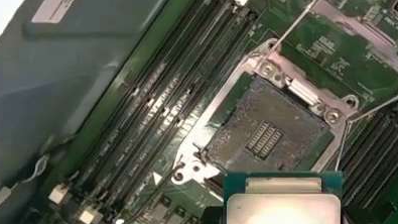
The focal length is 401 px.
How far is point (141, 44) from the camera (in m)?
0.23
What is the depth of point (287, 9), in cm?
23.1
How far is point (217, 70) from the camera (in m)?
0.23
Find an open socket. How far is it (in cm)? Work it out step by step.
Location: (266, 132)
Edge pixels: (211, 177), (378, 29)
Span in the image = √((378 − 211)² + (177 − 29)²) = 223 px
True span ≈ 13.0 cm
Depth = focal length × true span ÷ span in the image = 401 × 13.0 ÷ 223 = 23.4 cm
